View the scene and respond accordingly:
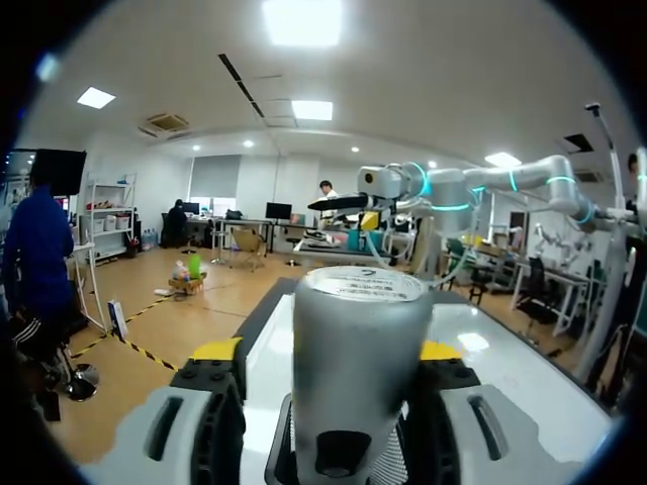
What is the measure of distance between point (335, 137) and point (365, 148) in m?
0.73

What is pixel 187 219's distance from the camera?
428.3 centimetres

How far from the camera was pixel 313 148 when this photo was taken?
4.35 meters

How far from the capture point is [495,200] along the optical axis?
395.4 cm

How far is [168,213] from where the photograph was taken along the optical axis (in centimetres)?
403.5

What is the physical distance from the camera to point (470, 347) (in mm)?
339

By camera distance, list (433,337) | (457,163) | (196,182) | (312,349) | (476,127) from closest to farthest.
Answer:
(312,349) → (433,337) → (476,127) → (457,163) → (196,182)

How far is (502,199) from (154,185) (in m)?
8.36

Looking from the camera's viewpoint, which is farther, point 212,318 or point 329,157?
point 329,157

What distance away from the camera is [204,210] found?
189.41 inches

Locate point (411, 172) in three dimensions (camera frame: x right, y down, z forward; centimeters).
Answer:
(20.4, -19.2, 47.5)

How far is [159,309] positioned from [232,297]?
0.89 metres

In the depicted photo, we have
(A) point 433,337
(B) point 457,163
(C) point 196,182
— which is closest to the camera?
(A) point 433,337

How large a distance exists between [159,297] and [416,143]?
477.2 cm

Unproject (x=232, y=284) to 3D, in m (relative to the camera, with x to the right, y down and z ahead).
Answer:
(-1.322, 0.469, 2.690)

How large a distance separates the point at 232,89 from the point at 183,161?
340.2cm

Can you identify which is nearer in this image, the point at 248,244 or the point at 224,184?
the point at 248,244

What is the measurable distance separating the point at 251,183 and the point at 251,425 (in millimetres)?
5422

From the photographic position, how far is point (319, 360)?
0.07m

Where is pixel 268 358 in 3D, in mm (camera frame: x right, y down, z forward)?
(-94, 168, 293)

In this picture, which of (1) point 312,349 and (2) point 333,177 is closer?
(1) point 312,349

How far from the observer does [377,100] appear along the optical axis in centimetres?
229.5

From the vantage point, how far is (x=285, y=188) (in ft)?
16.24
